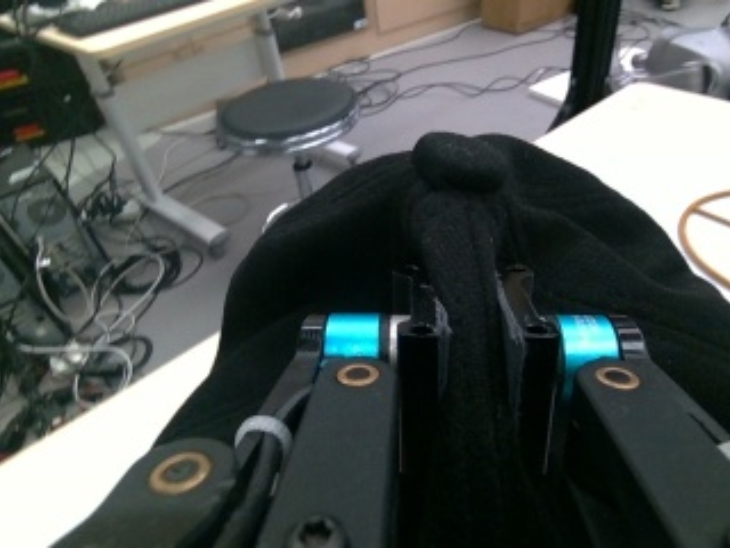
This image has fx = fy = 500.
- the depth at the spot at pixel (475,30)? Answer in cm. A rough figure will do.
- Looks like 283 centimetres.
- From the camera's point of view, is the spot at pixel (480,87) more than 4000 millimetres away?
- No
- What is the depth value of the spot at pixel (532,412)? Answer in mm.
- I'd estimate 78 millimetres.
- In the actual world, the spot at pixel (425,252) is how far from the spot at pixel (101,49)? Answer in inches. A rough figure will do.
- Close to 48 inches.
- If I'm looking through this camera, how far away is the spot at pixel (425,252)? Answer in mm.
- Roughly 94 millimetres.
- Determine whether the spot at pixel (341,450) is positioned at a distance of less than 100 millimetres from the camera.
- Yes
